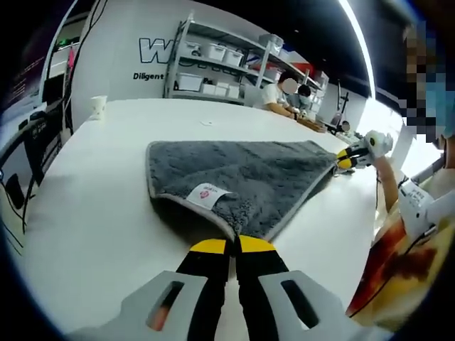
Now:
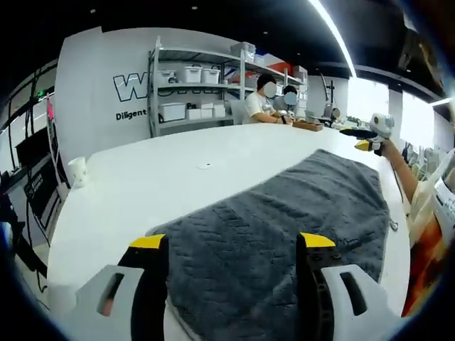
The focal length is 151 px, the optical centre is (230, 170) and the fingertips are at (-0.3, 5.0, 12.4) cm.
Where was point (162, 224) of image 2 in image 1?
[162, 142]
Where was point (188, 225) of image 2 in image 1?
[182, 145]
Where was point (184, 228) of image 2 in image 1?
[179, 145]
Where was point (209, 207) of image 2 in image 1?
[201, 141]
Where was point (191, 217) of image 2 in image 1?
[186, 142]
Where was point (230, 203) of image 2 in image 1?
[218, 144]
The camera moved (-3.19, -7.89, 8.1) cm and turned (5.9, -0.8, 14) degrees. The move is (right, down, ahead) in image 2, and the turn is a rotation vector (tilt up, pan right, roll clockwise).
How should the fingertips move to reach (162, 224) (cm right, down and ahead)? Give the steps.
In image 1: (162, 142)
Lens distortion: too large to triangulate
Estimated depth ~ 22.1 cm
Right of the camera ~ -11.3 cm
Down from the camera ~ 9.0 cm
From the fingertips = (right, down, depth) - fingertips = (-11.3, 9.0, 22.1) - (-0.3, 5.0, 12.4) = (-11.0, 4.0, 9.7) cm
Between the fingers? no
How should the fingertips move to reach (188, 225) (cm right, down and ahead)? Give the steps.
In image 1: (182, 145)
Lens distortion: too large to triangulate
Estimated depth ~ 21.8 cm
Right of the camera ~ -6.6 cm
Down from the camera ~ 8.6 cm
From the fingertips = (right, down, depth) - fingertips = (-6.6, 8.6, 21.8) - (-0.3, 5.0, 12.4) = (-6.3, 3.6, 9.4) cm
Between the fingers? no
